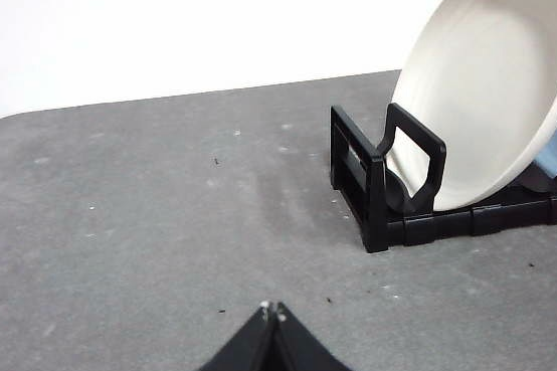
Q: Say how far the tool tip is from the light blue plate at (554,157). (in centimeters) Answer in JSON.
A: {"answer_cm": 38.3}
